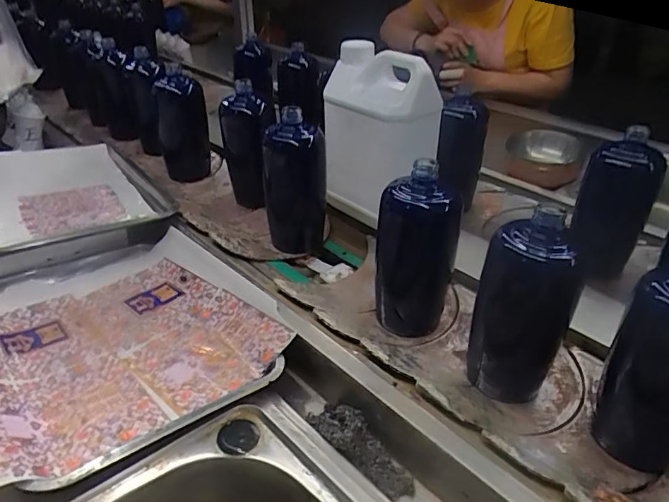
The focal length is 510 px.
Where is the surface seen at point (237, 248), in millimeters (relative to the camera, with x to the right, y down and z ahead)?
(-134, -3, 703)

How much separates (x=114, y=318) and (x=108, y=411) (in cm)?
15.1

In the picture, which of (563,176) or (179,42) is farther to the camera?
(179,42)

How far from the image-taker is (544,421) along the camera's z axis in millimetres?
471

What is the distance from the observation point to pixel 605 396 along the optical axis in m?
0.459

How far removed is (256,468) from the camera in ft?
1.509

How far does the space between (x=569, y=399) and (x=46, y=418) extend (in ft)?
1.622

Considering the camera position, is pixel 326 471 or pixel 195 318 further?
pixel 195 318

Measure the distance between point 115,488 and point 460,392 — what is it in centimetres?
32.0

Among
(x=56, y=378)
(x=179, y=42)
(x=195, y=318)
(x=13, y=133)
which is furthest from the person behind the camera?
(x=179, y=42)

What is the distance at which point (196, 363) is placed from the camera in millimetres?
545

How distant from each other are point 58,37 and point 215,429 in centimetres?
115.1

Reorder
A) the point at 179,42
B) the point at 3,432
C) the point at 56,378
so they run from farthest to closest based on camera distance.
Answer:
the point at 179,42 > the point at 56,378 > the point at 3,432

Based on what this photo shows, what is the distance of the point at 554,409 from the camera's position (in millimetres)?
483

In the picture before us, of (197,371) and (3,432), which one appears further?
(197,371)

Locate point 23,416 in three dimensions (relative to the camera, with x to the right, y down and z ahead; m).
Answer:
(-0.278, 0.149, 0.456)

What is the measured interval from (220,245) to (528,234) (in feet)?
1.404

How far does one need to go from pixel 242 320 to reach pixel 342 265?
0.549ft

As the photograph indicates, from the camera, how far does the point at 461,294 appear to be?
62.9cm

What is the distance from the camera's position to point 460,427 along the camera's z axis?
1.519 feet

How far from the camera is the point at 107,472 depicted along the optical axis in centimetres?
42.9

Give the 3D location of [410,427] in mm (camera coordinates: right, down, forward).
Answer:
(69, 159, 457)

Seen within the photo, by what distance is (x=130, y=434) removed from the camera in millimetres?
459
